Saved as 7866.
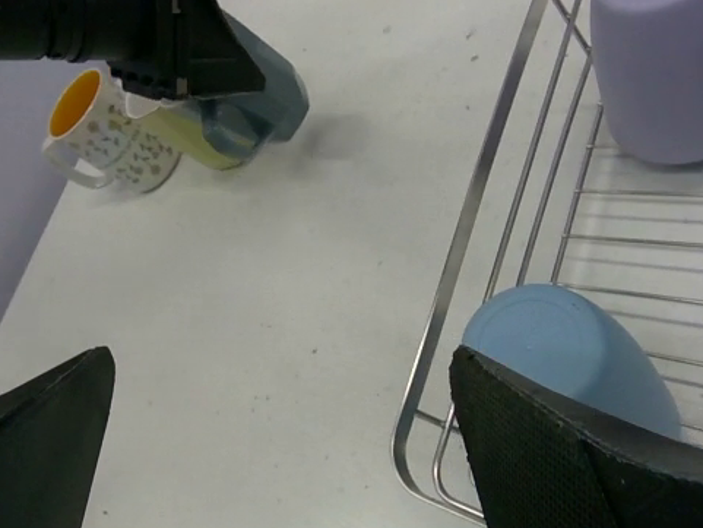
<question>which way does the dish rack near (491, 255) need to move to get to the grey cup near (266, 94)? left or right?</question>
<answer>left</answer>
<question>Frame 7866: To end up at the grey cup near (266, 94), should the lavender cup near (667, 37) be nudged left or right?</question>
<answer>left</answer>
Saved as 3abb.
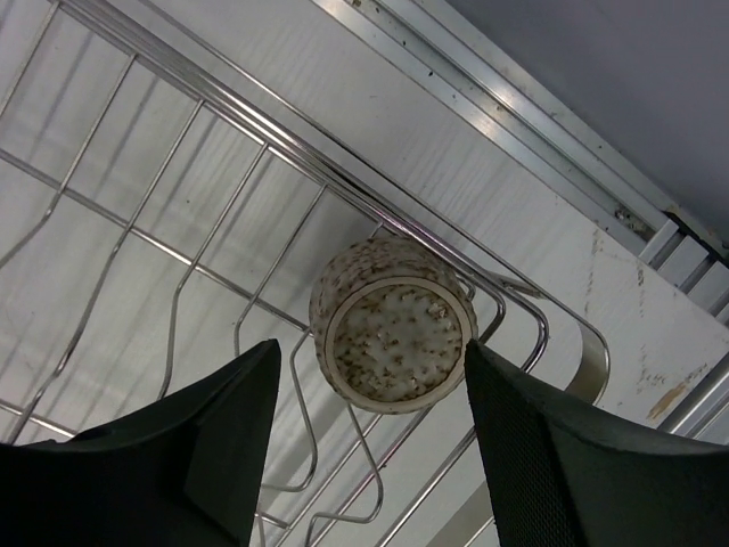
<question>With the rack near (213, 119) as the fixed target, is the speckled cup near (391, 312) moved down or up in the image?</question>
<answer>up</answer>
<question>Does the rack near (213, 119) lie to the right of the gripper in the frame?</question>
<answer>No</answer>
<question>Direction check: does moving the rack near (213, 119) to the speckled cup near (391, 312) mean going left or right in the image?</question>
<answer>right</answer>
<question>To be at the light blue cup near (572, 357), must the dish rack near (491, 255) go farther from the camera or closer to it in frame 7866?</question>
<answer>closer</answer>
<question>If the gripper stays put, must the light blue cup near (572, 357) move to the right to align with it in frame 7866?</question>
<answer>No</answer>
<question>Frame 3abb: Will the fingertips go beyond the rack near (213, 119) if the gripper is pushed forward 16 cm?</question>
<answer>Yes</answer>
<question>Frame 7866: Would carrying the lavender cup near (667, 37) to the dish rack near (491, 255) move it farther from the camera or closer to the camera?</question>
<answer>farther</answer>
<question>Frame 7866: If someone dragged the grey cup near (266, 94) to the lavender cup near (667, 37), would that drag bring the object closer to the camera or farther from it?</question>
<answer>closer</answer>
